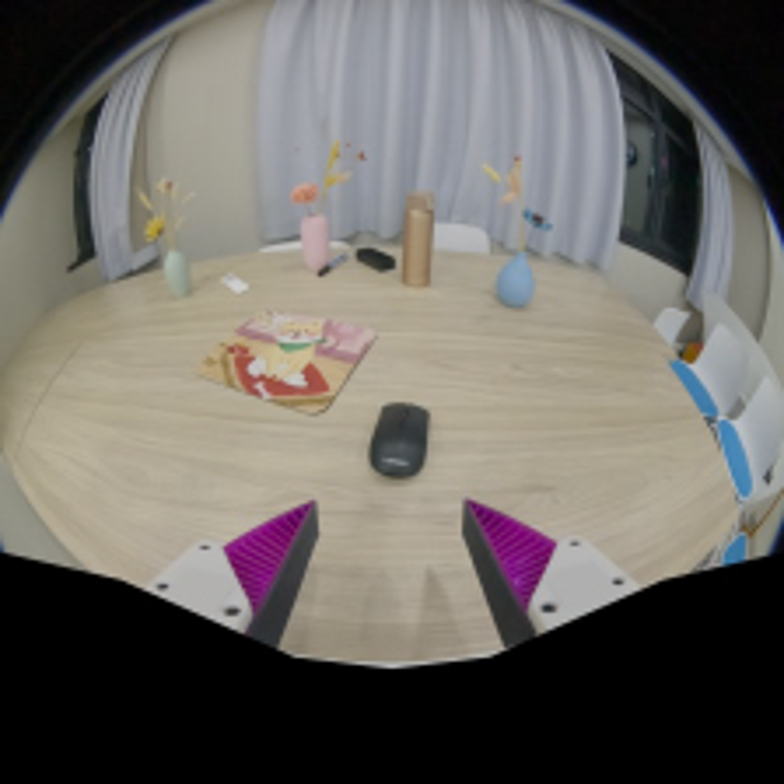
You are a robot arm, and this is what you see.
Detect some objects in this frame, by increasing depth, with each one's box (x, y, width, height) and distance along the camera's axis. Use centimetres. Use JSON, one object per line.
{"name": "small white object", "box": [528, 536, 112, 98], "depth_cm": 6.9}
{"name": "small white object", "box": [147, 539, 105, 95], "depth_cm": 7.0}
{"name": "black computer mouse", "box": [368, 402, 62, 78], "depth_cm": 30.7}
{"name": "colorful mouse pad", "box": [200, 312, 174, 101], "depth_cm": 44.9}
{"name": "dried flower", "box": [290, 182, 28, 21], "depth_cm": 55.7}
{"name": "blue vase", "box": [497, 252, 39, 56], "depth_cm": 56.6}
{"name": "light green vase", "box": [164, 248, 28, 50], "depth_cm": 56.8}
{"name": "brown cylindrical bottle", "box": [402, 192, 32, 95], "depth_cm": 57.4}
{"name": "pink vase", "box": [301, 214, 28, 59], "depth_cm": 64.0}
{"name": "white chair", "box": [434, 224, 56, 32], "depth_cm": 117.7}

